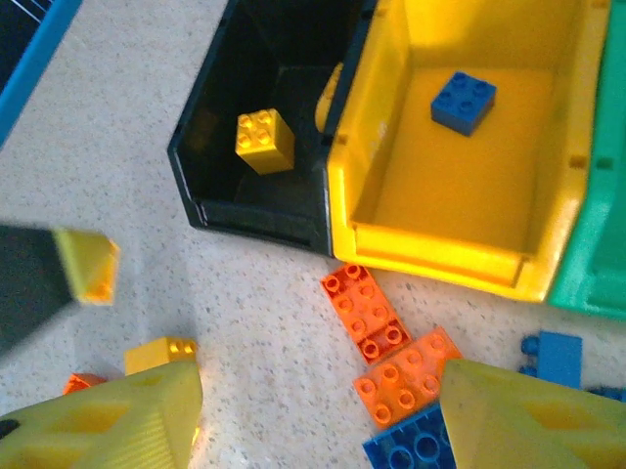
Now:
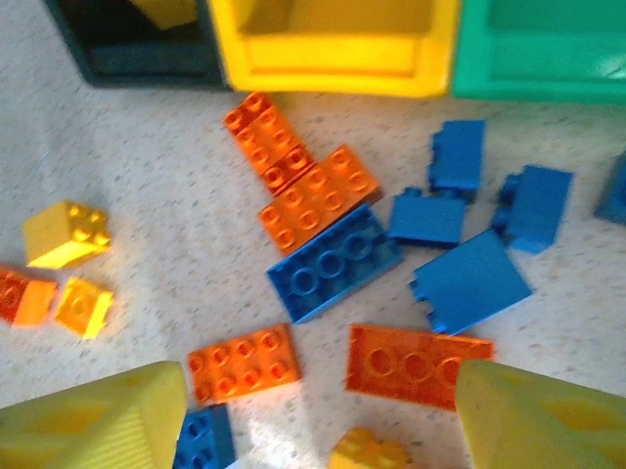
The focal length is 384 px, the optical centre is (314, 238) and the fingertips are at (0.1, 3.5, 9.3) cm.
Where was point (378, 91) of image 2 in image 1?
[476, 287]
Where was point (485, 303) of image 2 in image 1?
out of view
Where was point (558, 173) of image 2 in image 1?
out of view
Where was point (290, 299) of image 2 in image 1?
out of view
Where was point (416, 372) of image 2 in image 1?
out of view
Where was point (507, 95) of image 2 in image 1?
[603, 316]
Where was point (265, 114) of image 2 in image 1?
[363, 286]
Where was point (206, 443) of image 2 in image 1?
out of view
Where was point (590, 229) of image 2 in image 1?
out of view
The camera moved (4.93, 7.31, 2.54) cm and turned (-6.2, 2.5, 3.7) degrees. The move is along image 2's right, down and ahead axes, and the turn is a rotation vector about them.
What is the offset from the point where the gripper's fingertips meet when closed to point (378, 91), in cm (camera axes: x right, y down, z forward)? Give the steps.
Same point in image 1: (476, 287)
Lens distortion: small
Corrected for the turn = (476, 287) rotated by (6.2, -2.5, -3.7) degrees = (457, 235)
Parallax in y = 235 - 91 = 144 px
Pixels from centre = 235 - 238 = -3 px
Depth = (focal length * move down - pixels from centre * move ahead) / parallax = (384 * 7.31 - (-3) * 2.54) / 144 = (2807.04 - (-7.62)) / 144 = 2814.66 / 144 = 19.5 cm
Right of the camera = (x - centre x) * depth / focal length = (378 - 314) * 19.5 / 384 = 3.2 cm
Down from the camera = (y - centre y) * depth / focal length = (91 - 238) * 19.5 / 384 = -7.5 cm
From the fingertips = (right, down, depth) - fingertips = (3.2, -7.5, 19.5) - (0.1, 3.5, 9.3) = (3.1, -11.0, 10.2) cm
Between the fingers? no
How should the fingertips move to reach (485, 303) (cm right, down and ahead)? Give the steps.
Same point in image 1: out of view, so can't triangulate
Depth: about 15.8 cm
Right of the camera = (x - centre x) * depth / focal length = (485 - 314) * 15.8 / 384 = 7.0 cm
Down from the camera = (y - centre y) * depth / focal length = (303 - 238) * 15.8 / 384 = 2.7 cm
From the fingertips = (right, down, depth) - fingertips = (7.0, 2.7, 15.8) - (0.1, 3.5, 9.3) = (6.9, -0.8, 6.5) cm
Between the fingers? no
